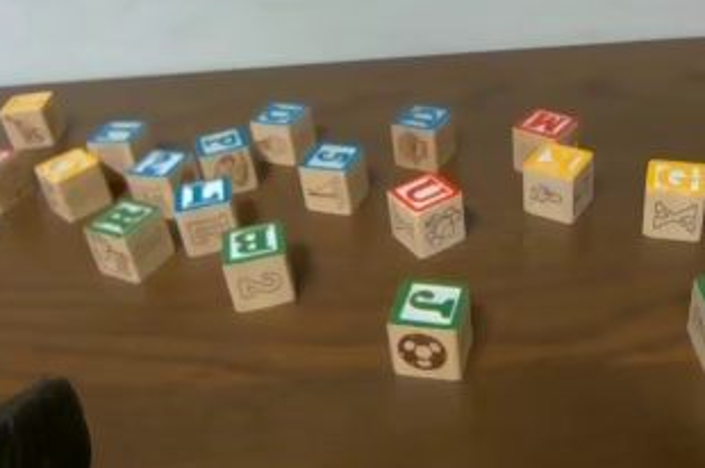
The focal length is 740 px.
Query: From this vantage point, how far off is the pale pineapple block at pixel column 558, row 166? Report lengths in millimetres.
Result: 402 mm.
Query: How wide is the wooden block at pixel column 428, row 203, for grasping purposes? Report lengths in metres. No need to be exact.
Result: 0.04 m.
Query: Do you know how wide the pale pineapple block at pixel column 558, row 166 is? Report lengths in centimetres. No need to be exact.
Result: 4 cm.
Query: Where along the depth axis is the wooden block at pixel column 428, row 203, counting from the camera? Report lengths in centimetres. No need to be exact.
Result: 38 cm.
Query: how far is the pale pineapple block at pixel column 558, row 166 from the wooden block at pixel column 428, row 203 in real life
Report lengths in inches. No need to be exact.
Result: 3 in.
